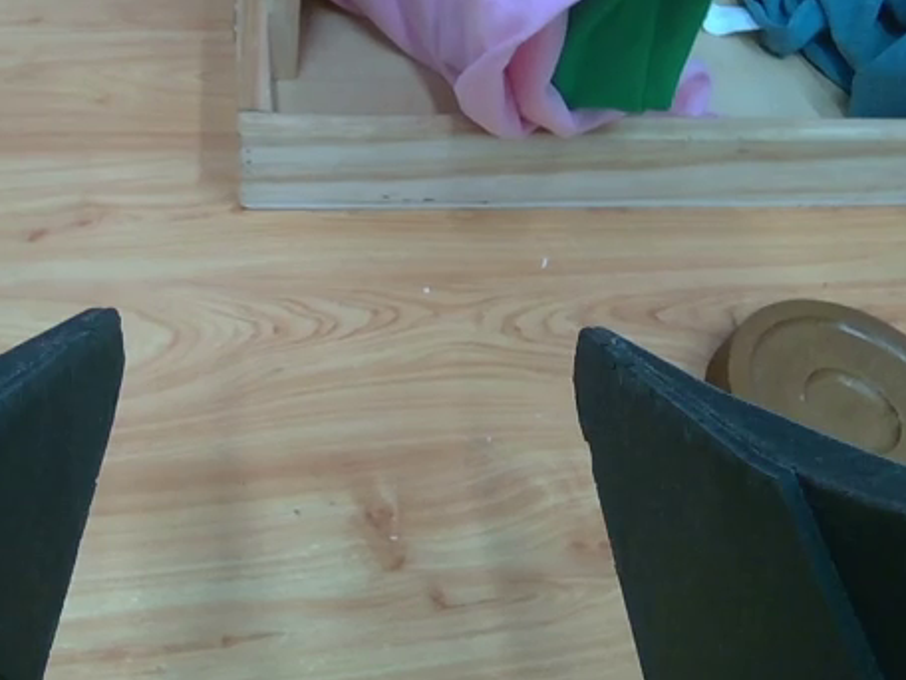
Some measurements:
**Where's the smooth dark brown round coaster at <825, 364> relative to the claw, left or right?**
right

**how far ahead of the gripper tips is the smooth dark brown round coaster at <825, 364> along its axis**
98 mm

